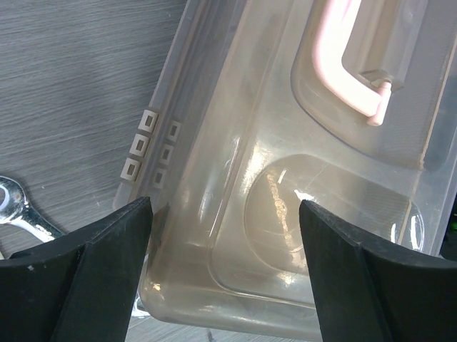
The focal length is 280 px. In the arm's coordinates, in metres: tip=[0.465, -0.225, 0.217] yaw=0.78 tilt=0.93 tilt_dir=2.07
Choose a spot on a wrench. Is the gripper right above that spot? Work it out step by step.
Wrench: at (18, 213)
Going straight down, the gripper lands at: (168, 185)
Offset right in the picture ~ -0.150 m
Offset up in the picture ~ -0.028 m
Picture right, in the arm's axes = (cos(yaw), sin(yaw)) = (cos(0.78), sin(0.78)) = (0.711, 0.703)
Picture up, in the arm's axes = (-sin(yaw), cos(yaw)) = (-0.703, 0.711)
Move = offset right * picture right + offset up * picture up = -0.150 * (0.711, 0.703) + (-0.028) * (-0.703, 0.711) = (-0.087, -0.125) m
Target = tip + move = (0.465, -0.225) + (-0.087, -0.125) = (0.378, -0.350) m
Length of the move = sqrt((-0.087)**2 + (-0.125)**2) = 0.152 m
Lined up (within 0.02 m)? 0.152 >= 0.02, so no
